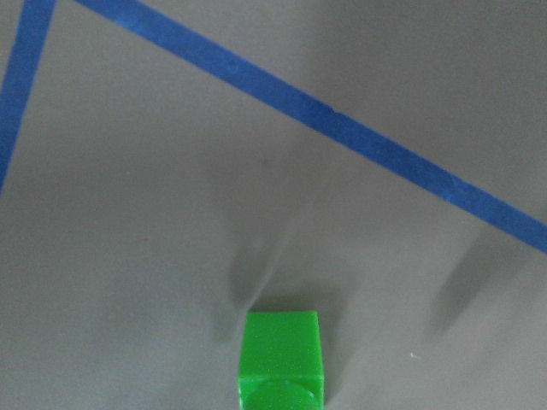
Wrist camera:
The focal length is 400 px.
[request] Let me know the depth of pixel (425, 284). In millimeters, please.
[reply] Depth: 166 millimeters.
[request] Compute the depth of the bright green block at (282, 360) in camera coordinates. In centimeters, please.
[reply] Depth: 14.8 centimeters.
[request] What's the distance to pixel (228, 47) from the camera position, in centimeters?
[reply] About 13.4 centimeters from the camera.
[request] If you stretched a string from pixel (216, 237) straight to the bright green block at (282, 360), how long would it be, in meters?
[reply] My estimate is 0.054 meters.
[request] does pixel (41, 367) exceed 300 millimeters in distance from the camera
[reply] no
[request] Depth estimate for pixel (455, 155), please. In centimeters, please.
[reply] About 14.6 centimeters.
